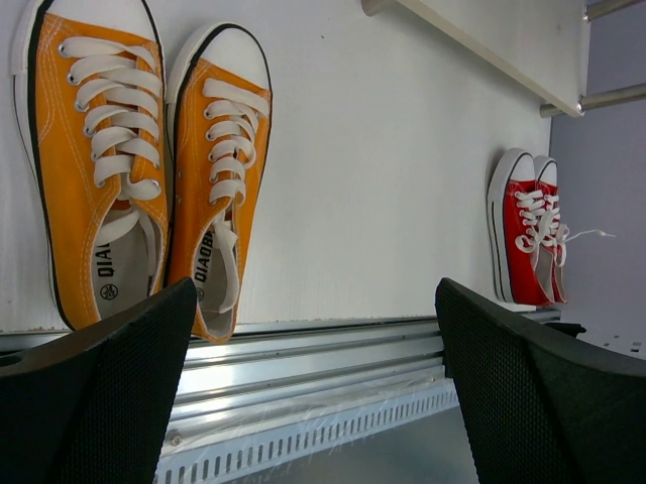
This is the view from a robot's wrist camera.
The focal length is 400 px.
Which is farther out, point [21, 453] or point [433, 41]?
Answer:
Point [433, 41].
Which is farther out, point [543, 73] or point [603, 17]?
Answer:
Point [603, 17].
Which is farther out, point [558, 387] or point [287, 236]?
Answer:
Point [287, 236].
